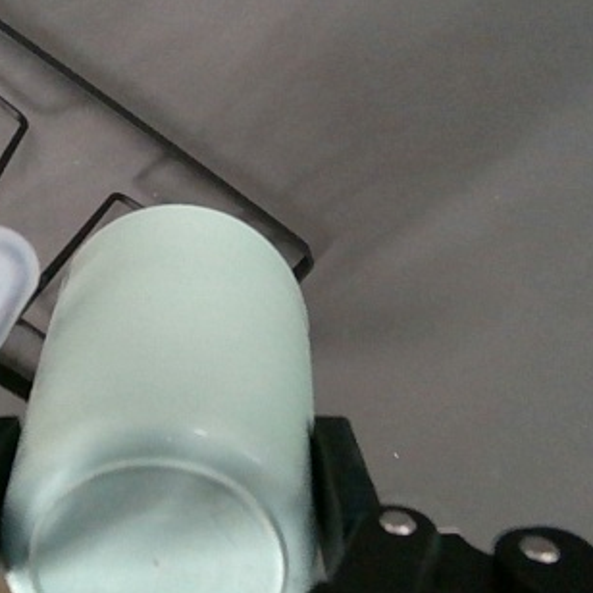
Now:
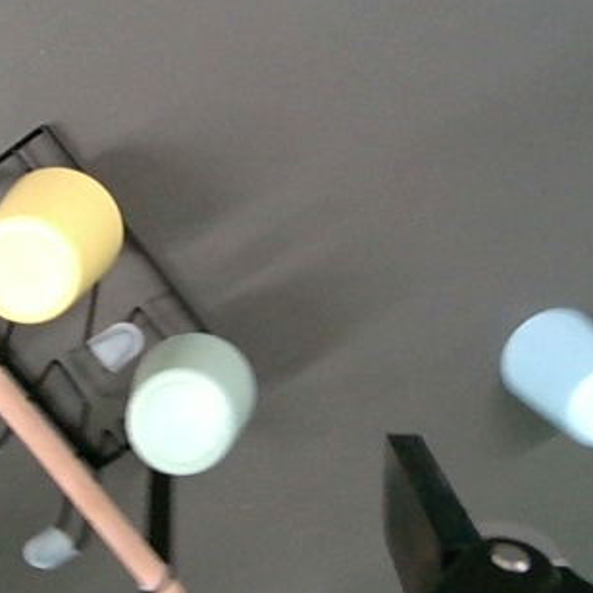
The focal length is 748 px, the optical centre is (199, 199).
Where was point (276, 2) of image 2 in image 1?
out of view
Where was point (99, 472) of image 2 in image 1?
hidden
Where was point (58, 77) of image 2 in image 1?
out of view
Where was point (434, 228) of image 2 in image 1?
out of view
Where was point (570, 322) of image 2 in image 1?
out of view
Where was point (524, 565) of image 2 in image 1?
on the gripper
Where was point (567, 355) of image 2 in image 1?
out of view
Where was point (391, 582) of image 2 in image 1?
out of view
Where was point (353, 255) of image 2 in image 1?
out of view
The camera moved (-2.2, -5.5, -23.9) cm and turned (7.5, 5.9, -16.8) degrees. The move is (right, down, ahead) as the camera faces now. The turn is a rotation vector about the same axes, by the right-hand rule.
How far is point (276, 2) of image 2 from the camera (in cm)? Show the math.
Match in image 1: out of view, so can't triangulate
Depth ≈ 50.1 cm
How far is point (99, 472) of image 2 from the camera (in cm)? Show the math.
Match in image 1: hidden, so can't triangulate
Depth ≈ 56.3 cm
